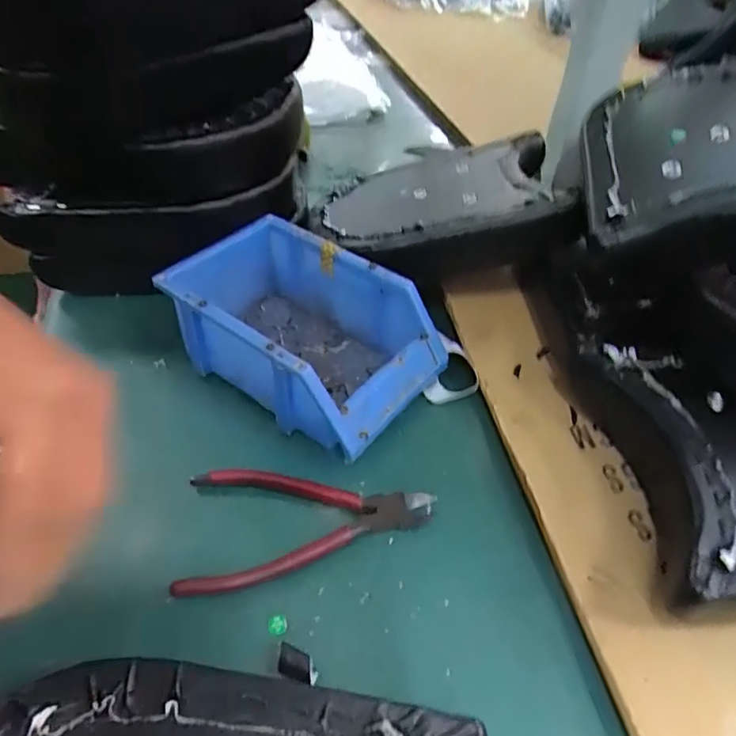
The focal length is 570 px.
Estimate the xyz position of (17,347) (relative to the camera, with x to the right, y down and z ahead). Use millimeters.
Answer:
(-125, -7, 204)

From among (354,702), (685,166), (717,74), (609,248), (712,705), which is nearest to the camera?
(354,702)

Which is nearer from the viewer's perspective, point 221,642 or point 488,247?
point 221,642

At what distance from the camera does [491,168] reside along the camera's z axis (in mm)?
496

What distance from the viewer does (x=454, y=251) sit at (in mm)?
432

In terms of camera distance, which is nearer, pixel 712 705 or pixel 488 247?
pixel 712 705

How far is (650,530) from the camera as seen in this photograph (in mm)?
341

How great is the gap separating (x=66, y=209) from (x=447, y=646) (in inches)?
15.67

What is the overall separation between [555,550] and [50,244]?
1.407ft

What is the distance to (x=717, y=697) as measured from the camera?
0.275m

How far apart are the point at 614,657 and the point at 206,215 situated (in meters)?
0.384

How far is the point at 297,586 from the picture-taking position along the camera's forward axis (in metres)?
0.321

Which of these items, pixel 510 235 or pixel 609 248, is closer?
pixel 609 248

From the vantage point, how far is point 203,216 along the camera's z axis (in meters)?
0.430

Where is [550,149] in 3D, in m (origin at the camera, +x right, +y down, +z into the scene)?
(0.194, -0.233, 0.608)

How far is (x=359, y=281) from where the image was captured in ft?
1.385

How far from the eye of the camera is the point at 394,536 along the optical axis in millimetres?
347

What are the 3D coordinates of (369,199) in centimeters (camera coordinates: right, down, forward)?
(0.2, -15.9, 54.0)

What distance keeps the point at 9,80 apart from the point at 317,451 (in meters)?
0.319

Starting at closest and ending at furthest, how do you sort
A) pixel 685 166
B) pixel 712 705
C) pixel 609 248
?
1. pixel 712 705
2. pixel 609 248
3. pixel 685 166

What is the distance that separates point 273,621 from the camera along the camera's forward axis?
307mm

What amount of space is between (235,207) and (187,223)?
0.038 meters

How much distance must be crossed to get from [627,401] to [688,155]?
173mm
